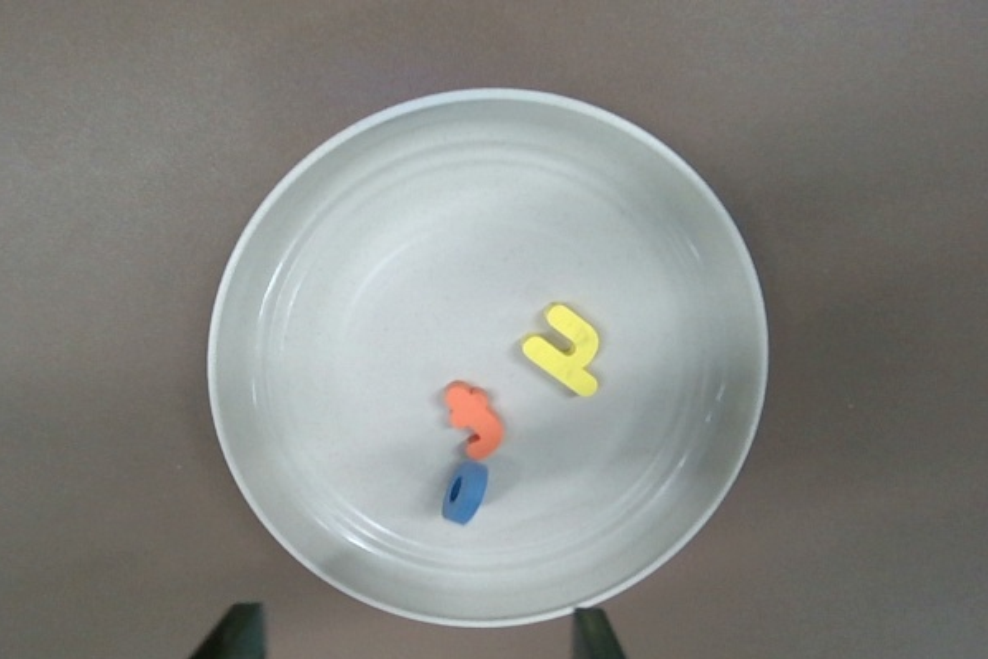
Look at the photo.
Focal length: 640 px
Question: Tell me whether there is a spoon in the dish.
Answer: No, there is no spoon in the dish.

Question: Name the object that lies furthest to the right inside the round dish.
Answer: Yellow letter-shaped piece

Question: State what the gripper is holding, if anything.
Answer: Nothing

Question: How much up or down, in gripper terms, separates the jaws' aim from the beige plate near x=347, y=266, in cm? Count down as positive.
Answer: -9.9

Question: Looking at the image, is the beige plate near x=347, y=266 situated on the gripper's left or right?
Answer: left

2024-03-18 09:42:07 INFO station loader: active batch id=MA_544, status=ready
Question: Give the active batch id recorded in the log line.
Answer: The active batch id is MA_544.

